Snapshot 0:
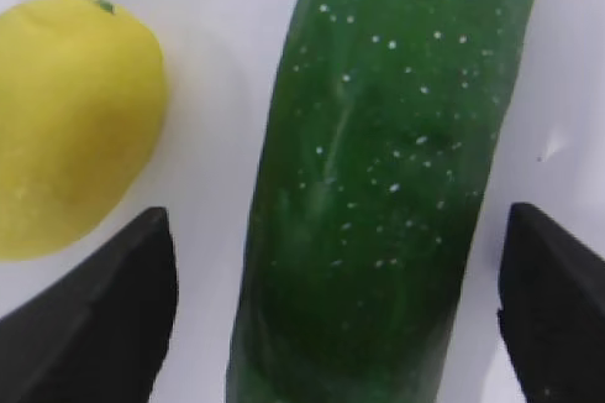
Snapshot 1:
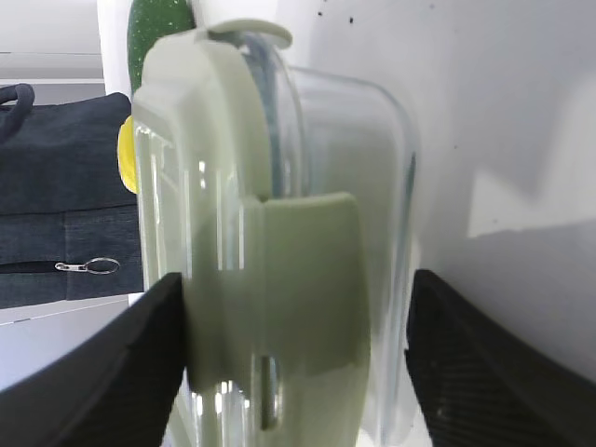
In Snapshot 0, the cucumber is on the right.
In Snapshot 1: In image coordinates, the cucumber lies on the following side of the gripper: left.
